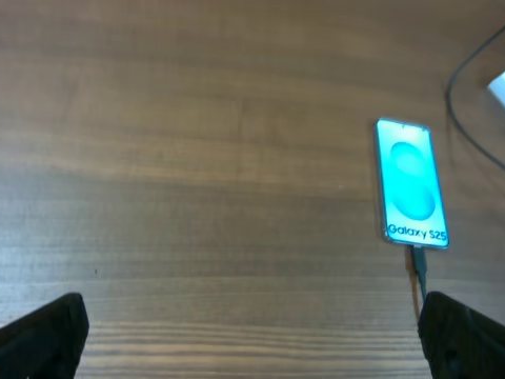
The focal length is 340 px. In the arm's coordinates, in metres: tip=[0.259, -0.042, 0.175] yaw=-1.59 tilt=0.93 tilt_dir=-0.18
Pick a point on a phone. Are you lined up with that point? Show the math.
Phone: pixel (412, 205)
Going straight down, the gripper lands at: (200, 339)
Offset right in the image ≈ 0.209 m
Offset up in the image ≈ 0.130 m
Image right, in the arm's axes = (cos(yaw), sin(yaw)) = (cos(-1.59), sin(-1.59)) = (-0.019, -1.000)
Image up, in the arm's axes = (-sin(yaw), cos(yaw)) = (1.000, -0.019)
Move = offset right × image right + offset up × image up = 0.209 × (-0.019, -1.000) + 0.130 × (1.000, -0.019) = (0.126, -0.211) m
Target = tip + move = (0.259, -0.042) + (0.126, -0.211) = (0.385, -0.253) m
Length of the move = √(0.126² + (-0.211)²) = 0.246 m
Lined up (within 0.02 m)? 0.246 ≥ 0.02, so no
